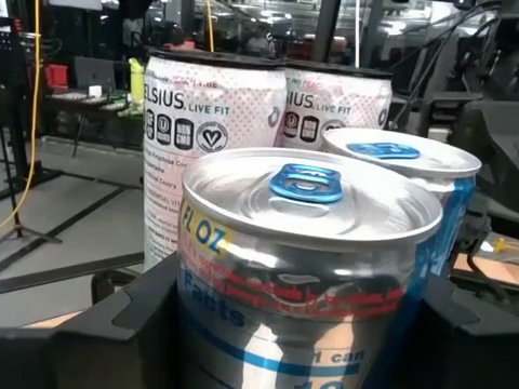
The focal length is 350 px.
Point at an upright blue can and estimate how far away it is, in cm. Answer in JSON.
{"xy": [304, 269], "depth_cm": 5.7}
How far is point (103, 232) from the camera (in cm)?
210.6
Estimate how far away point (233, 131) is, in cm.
12.2
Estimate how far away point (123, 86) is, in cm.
228.4
